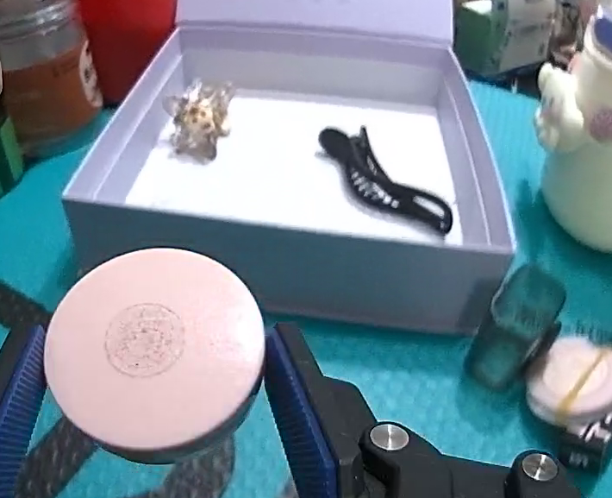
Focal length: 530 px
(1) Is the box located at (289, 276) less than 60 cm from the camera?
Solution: Yes
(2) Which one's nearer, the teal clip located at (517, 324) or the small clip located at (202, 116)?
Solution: The teal clip
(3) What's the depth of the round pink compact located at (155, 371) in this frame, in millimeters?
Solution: 105 mm
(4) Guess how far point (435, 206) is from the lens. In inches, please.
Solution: 12.7 in
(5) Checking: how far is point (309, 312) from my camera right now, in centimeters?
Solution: 26.8 cm
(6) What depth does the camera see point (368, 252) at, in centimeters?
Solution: 23.8 cm
